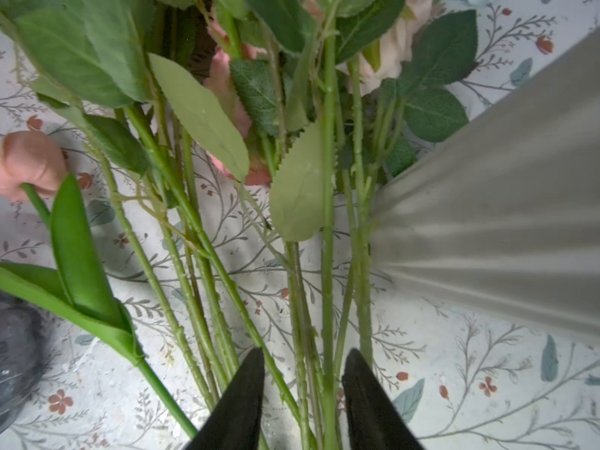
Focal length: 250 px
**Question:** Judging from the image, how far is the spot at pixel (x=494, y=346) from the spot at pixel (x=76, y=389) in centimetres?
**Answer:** around 28.9 centimeters

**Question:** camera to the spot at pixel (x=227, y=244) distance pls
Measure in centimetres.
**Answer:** around 18.3 centimeters

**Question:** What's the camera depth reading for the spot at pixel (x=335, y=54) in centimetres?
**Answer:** around 11.2 centimeters

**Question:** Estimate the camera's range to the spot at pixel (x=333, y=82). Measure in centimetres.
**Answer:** around 10.9 centimeters

